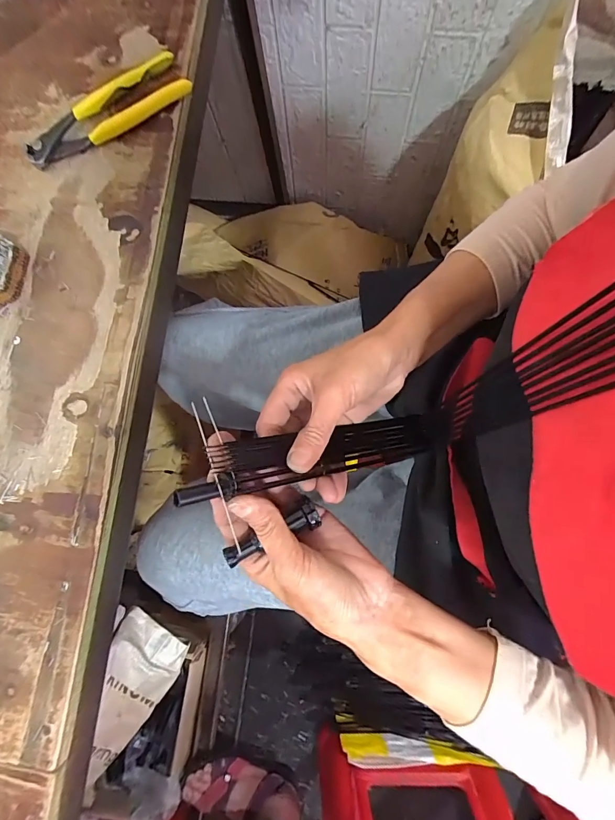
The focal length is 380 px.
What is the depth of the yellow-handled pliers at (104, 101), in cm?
36.3
